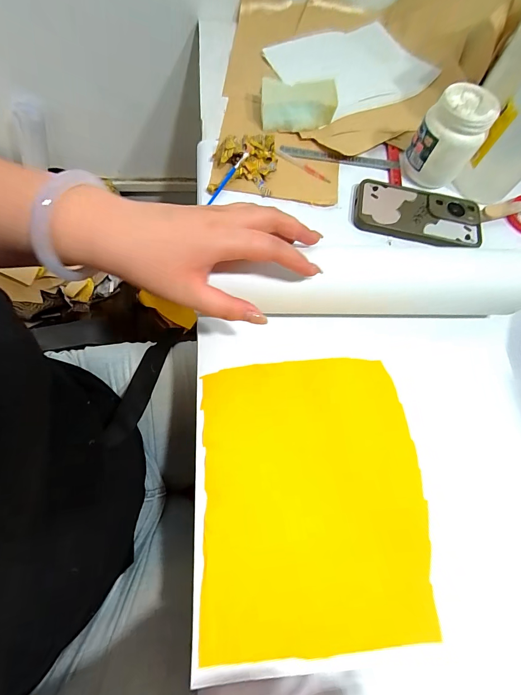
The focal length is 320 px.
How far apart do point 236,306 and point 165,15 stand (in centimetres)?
70.8

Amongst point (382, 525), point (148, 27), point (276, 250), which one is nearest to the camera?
point (276, 250)

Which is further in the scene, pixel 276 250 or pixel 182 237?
pixel 276 250

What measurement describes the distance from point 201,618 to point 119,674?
0.538 ft

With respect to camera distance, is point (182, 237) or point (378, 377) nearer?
point (182, 237)

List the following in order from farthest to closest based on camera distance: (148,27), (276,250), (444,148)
1. (148,27)
2. (444,148)
3. (276,250)

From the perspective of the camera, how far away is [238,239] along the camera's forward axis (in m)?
0.242

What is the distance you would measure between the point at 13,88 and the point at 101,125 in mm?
157

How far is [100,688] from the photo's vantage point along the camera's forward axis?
318mm

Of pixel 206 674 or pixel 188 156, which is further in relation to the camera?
pixel 188 156

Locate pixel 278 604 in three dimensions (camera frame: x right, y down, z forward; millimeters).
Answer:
(15, 214, 263)

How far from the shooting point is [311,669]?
23.9cm

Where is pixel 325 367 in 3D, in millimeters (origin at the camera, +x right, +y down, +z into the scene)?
(69, 21, 334)

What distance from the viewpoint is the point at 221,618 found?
25.5cm

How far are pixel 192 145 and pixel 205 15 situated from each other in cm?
19.9

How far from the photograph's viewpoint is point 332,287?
309mm

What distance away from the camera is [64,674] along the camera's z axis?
320mm

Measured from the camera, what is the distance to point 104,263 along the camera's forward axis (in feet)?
0.772

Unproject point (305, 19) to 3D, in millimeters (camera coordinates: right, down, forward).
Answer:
(75, -542, 524)

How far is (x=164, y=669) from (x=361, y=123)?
2.312 ft

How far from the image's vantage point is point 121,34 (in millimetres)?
713

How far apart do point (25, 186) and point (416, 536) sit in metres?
0.438

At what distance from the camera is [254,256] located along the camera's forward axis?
0.821 ft
